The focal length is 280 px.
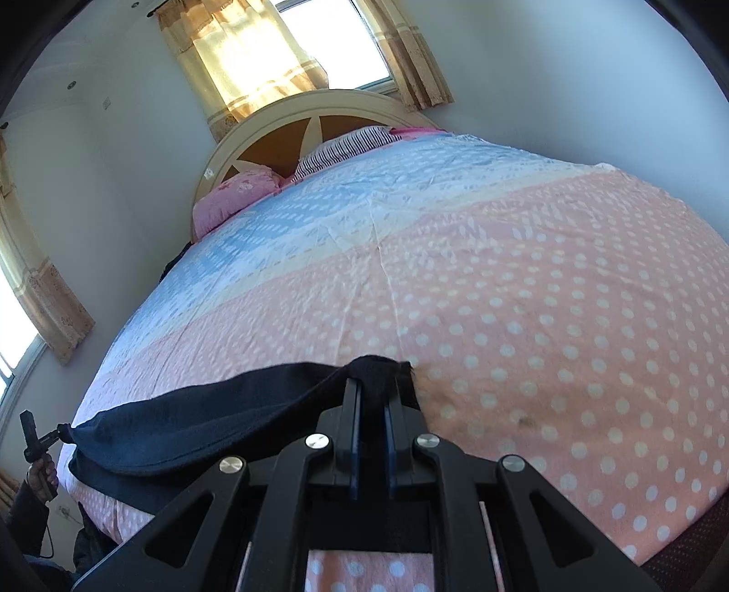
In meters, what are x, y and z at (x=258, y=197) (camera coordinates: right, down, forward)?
(-0.591, -0.629, 1.347)

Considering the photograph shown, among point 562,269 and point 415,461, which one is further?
point 562,269

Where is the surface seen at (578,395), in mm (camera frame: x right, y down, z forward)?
(120, 47, 123)

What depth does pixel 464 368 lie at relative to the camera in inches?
6.71

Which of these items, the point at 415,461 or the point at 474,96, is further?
the point at 474,96

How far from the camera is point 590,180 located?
0.931 ft

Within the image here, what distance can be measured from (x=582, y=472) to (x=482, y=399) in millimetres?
77

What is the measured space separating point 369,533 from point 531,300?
0.185 m

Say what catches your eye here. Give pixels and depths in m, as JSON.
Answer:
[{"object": "arched headboard", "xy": [318, 119], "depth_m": 1.443}]

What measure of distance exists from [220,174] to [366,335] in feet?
6.520

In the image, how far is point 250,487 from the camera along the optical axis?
0.059 meters

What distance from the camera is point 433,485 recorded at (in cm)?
6.1

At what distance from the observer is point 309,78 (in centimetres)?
130.4

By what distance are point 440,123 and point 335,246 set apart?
1.604 metres

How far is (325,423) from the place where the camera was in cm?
8.7

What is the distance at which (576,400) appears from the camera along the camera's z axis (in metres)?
0.121

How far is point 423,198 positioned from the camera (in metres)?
0.466

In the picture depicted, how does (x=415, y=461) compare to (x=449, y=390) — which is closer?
(x=415, y=461)
